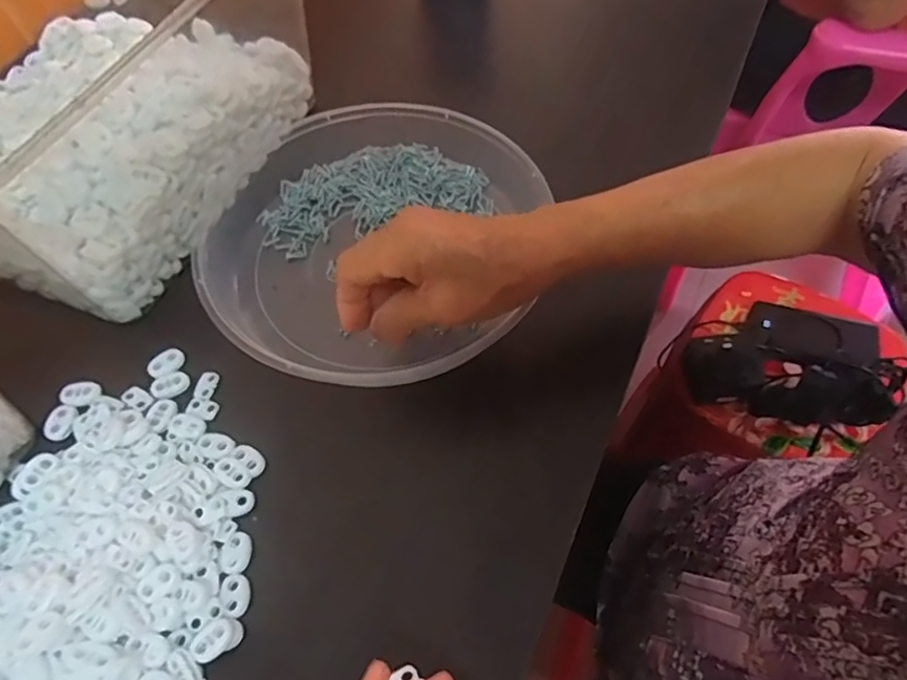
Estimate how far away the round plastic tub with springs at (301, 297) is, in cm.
42.1
